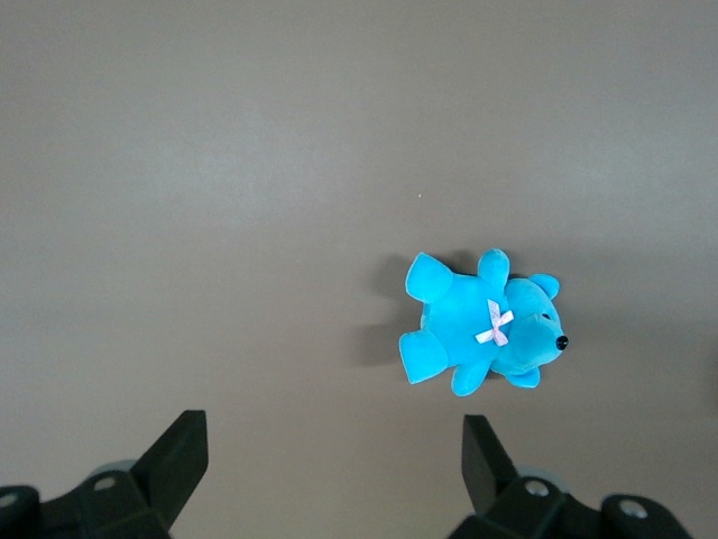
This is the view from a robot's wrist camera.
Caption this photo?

A small blue teddy bear lies on a plain grey surface in front of a black gripper.

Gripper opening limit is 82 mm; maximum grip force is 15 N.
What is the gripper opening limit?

82 mm

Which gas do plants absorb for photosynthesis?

Carbon dioxide

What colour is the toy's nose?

Black

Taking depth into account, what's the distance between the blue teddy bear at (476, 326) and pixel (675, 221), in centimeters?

Looks like 27.5 centimetres.

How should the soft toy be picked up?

Close the jaws gently around its body, taking care not to snag the ribbon.

